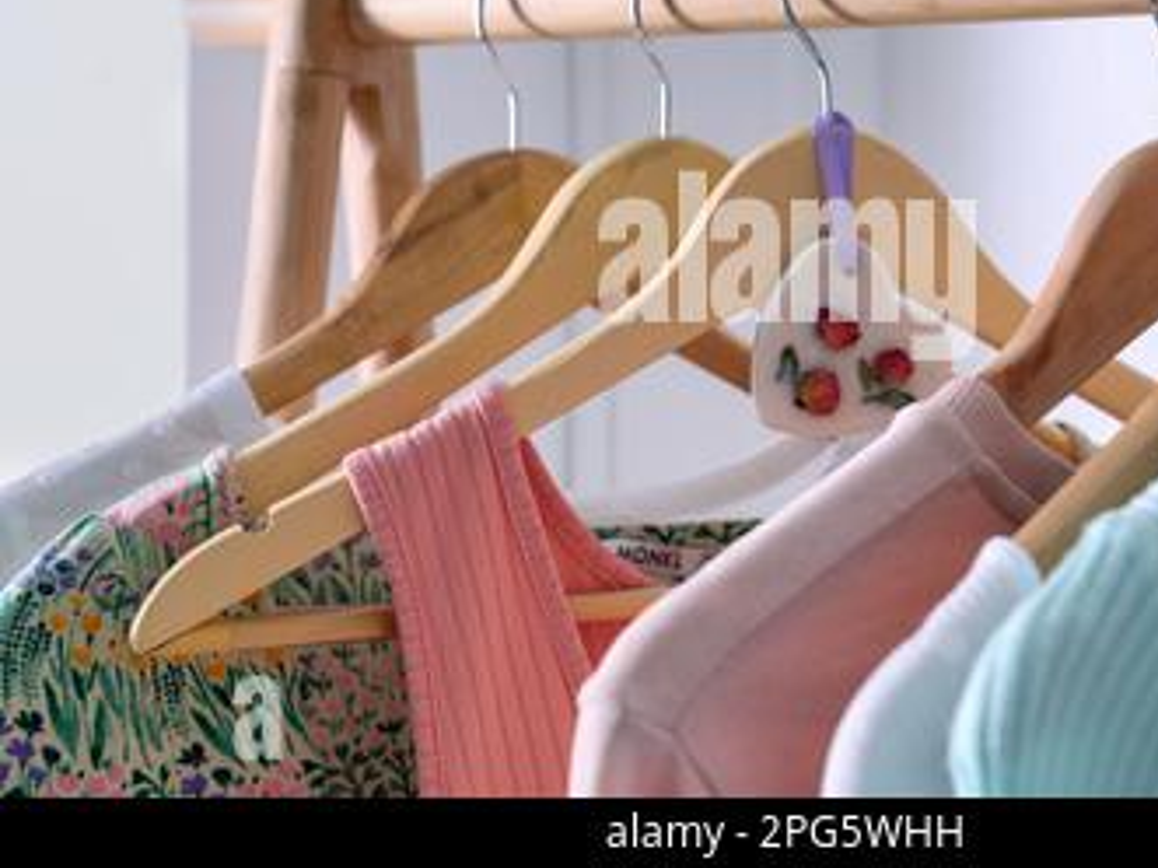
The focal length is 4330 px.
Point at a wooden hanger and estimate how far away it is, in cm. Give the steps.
Position in the image: (603, 344)
Edge pixels: (134, 624), (932, 183)
Span in pixels = sqrt((932 - 134)^2 + (624 - 183)^2) = 912 px
Real span ≈ 29.3 cm
Depth = focal length * real span / span in pixels = 4330 * 29.3 / 912 = 139.1 cm
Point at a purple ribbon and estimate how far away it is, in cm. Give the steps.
Position in the image: (837, 183)
Edge pixels: (830, 113), (848, 271)
Span in pixels = sqrt((848 - 830)^2 + (271 - 113)^2) = 159 px
Real span ≈ 5.2 cm
Depth = focal length * real span / span in pixels = 4330 * 5.2 / 159 = 141.6 cm
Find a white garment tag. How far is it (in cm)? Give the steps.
Position in the image: (844, 348)
Edge pixels: (753, 376), (939, 320)
Span in pixels = sqrt((939 - 753)^2 + (376 - 320)^2) = 194 px
Real span ≈ 6.6 cm
Depth = focal length * real span / span in pixels = 4330 * 6.6 / 194 = 147.3 cm
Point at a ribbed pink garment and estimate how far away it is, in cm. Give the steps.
Position in the image: (484, 600)
Edge pixels: (453, 407), (519, 796)
Span in pixels = sqrt((519 - 453)^2 + (796 - 407)^2) = 395 px
Real span ≈ 12.6 cm
Depth = focal length * real span / span in pixels = 4330 * 12.6 / 395 = 138.1 cm
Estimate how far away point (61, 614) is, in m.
1.336
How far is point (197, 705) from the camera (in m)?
1.367
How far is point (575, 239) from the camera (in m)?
1.446
